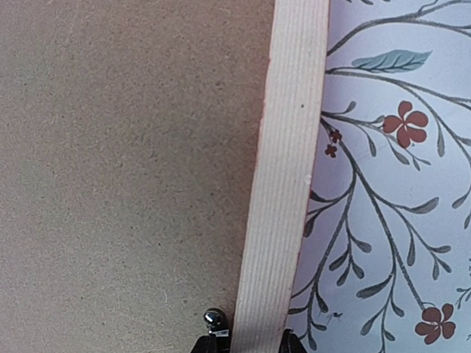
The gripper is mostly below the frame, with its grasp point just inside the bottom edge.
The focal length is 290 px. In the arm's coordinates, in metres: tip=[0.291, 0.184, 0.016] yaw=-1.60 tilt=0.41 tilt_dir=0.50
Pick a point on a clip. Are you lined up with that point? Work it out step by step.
Clip: pixel (215, 319)
Spot straight below the gripper: (251, 338)
Error right in the image ≈ -0.012 m
Error up in the image ≈ 0.008 m
Image right, in the arm's axes = (cos(yaw), sin(yaw)) = (cos(-1.60), sin(-1.60)) = (-0.029, -1.000)
Image up, in the arm's axes = (-sin(yaw), cos(yaw)) = (1.000, -0.029)
Move = error right * image right + error up * image up = -0.012 * (-0.029, -1.000) + 0.008 * (1.000, -0.029) = (0.008, 0.012) m
Goal = tip + move = (0.291, 0.184) + (0.008, 0.012) = (0.299, 0.196) m
Length of the move = sqrt(0.008^2 + 0.012^2) = 0.014 m
Lined up (within 0.02 m)? 0.014 < 0.02, so yes
